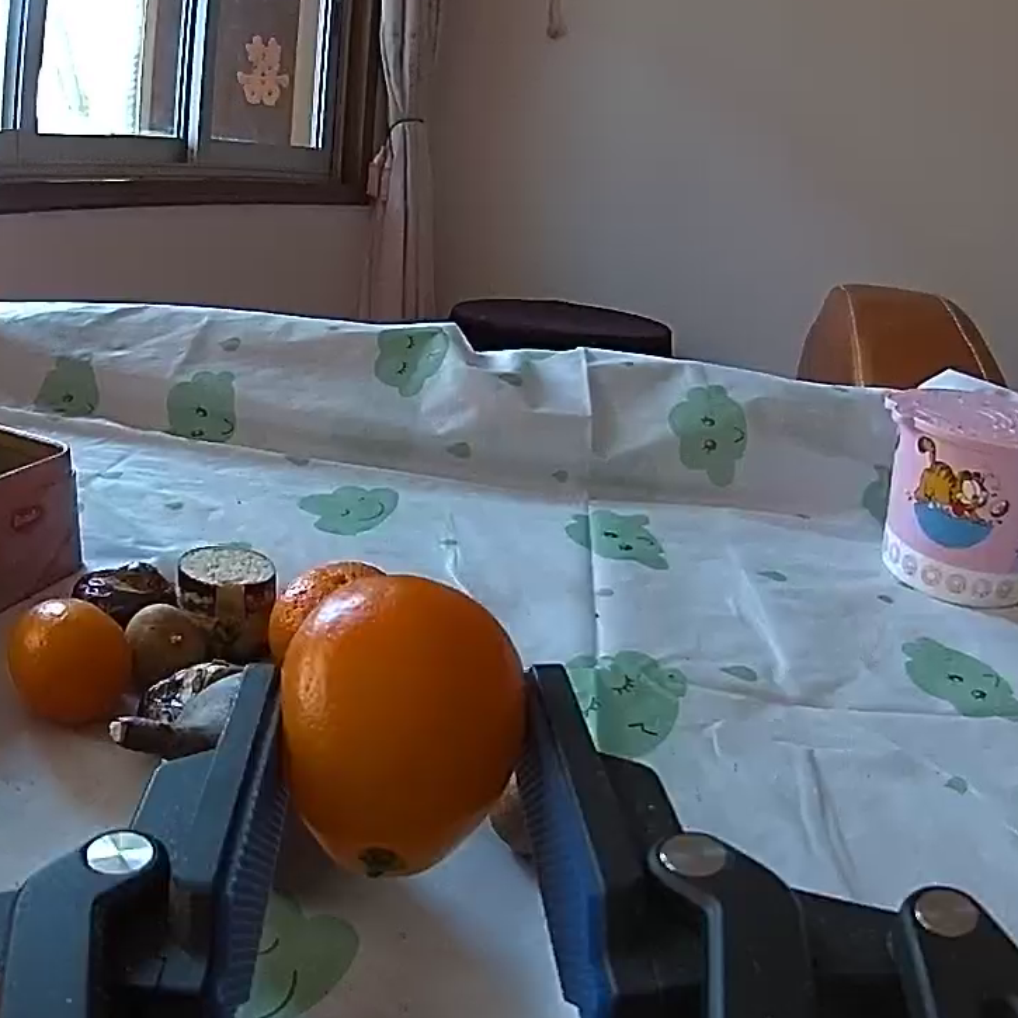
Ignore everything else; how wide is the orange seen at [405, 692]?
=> 2.9 centimeters
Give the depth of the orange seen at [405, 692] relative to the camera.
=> 9.7 centimeters
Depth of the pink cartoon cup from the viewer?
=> 31.3 centimeters
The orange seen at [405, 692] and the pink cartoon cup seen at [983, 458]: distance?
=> 33.6 centimeters
